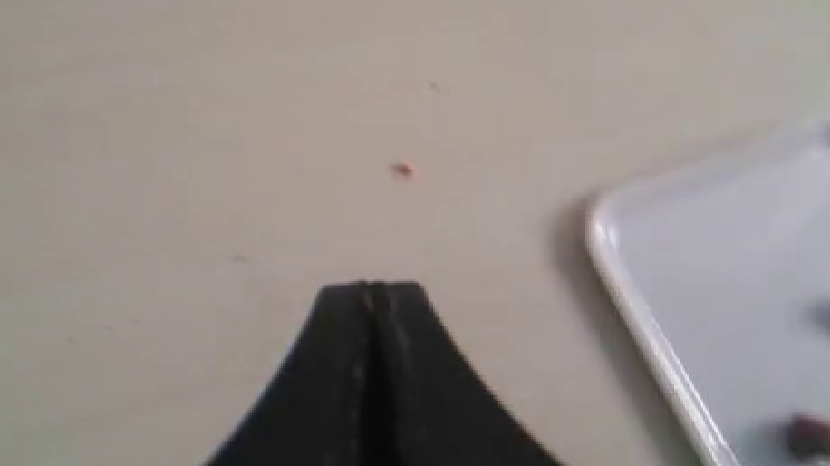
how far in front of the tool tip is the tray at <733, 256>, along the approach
31.5 centimeters
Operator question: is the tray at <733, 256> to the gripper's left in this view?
no
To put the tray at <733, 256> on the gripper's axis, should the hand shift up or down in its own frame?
down
